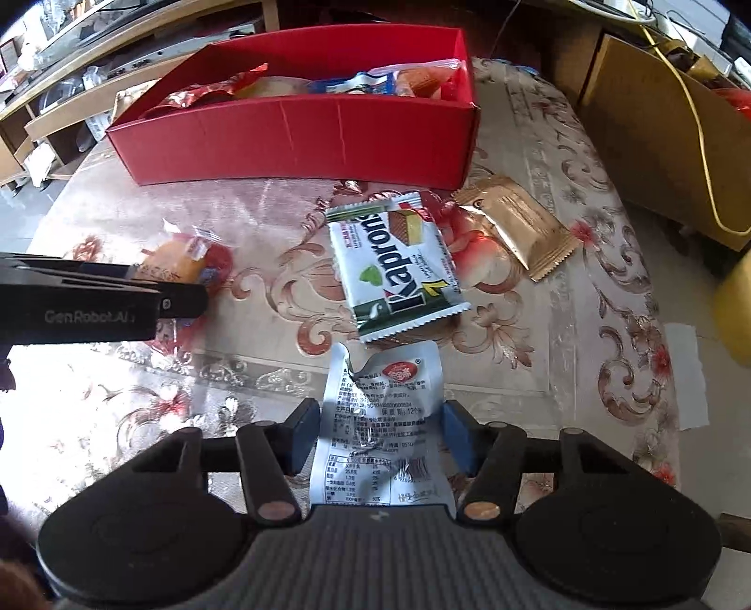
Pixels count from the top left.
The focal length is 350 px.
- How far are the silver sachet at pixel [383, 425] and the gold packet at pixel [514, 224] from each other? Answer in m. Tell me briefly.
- Roughly 0.147 m in a straight line.
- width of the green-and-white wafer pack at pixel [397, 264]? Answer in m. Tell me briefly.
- 0.060 m, roughly.
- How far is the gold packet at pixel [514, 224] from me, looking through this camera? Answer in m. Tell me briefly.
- 0.200 m.
